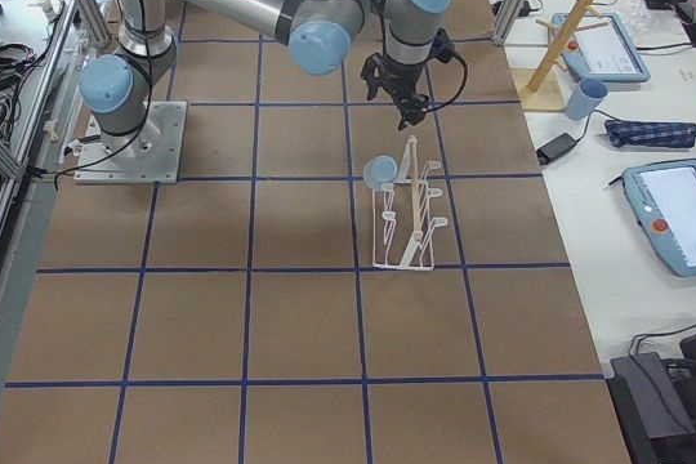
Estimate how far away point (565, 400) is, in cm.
92.4
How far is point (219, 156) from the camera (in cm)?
121.6
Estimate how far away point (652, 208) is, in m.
1.178
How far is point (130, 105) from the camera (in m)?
1.066
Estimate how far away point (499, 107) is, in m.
1.285
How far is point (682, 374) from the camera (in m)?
0.961
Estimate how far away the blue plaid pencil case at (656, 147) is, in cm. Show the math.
True span ≈ 19.7 cm
Edge pixels: (620, 147), (692, 147)
Span in pixels = 692 − 620 = 72 px
Focal length ≈ 480 px
Distance = focal length × true span / span in pixels = 480 × 19.7 / 72 = 131.3 cm
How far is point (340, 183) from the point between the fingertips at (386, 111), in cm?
26.9
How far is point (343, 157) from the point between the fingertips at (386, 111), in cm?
27.3
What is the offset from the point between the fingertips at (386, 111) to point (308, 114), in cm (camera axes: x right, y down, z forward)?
-14.9, -5.5, 33.0
